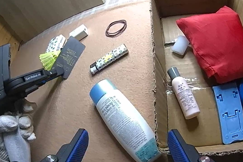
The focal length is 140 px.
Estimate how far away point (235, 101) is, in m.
0.139
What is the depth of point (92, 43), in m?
0.307
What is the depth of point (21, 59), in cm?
51.7
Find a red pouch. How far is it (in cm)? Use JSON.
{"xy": [221, 43], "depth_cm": 14.2}
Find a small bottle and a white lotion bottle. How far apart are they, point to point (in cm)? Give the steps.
Small bottle: pixel (183, 94), depth ≈ 16.1 cm
White lotion bottle: pixel (124, 118), depth ≈ 18.2 cm
Gap across the image ≈ 7.9 cm
Depth gap = 18.2 − 16.1 = 2.1 cm
Distance = √(gap across the image² + depth gap²) = √(7.9² + 2.1²) = 8.2 cm
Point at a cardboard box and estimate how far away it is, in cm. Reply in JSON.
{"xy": [156, 64], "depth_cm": 15.0}
